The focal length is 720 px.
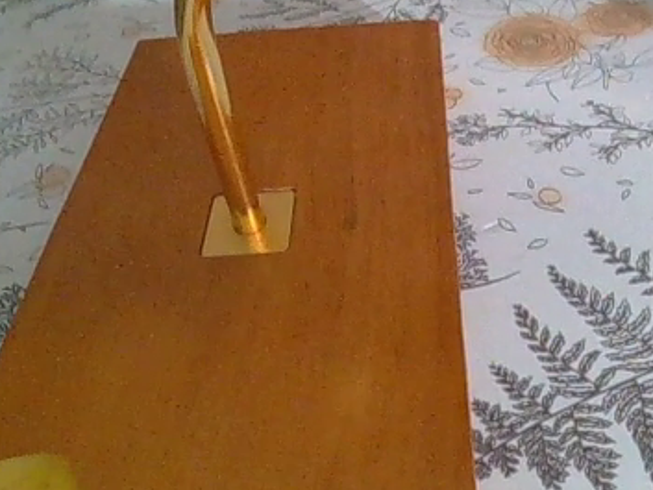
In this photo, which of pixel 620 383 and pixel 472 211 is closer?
pixel 620 383

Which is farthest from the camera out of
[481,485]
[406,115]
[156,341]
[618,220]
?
[406,115]

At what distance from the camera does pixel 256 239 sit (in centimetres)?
21.3

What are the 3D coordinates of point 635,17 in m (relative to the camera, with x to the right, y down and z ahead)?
(0.133, -0.098, 0.293)

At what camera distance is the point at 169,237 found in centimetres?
21.9

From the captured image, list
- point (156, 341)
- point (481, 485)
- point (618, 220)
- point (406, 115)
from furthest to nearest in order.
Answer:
point (406, 115) > point (618, 220) > point (156, 341) > point (481, 485)

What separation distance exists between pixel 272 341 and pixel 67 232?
0.08 meters

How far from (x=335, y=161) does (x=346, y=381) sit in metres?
0.08

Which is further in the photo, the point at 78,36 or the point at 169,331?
the point at 78,36

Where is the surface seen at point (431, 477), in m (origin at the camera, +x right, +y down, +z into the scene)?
(0.023, 0.051, 0.156)

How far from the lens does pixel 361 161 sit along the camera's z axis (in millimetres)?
230

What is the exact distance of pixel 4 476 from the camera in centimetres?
9.0

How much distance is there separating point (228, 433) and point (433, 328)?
55 millimetres

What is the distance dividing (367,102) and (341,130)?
16mm

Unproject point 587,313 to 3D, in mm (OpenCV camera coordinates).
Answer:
(74, 19, 198)

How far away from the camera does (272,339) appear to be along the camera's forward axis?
0.620 feet

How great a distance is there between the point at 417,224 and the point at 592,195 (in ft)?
0.21

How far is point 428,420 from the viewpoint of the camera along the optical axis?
0.544 ft

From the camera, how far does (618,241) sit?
213mm

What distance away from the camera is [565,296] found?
0.20 metres

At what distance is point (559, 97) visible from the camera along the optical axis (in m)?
0.26

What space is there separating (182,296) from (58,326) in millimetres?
33

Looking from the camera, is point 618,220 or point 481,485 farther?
point 618,220
